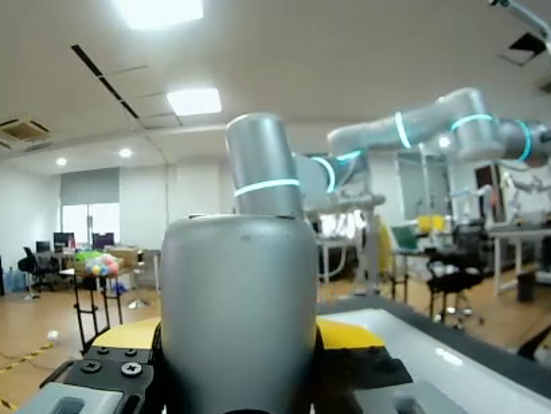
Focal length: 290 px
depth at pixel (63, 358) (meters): 1.60
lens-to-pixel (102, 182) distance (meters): 4.71
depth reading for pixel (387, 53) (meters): 2.47
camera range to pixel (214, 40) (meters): 2.14
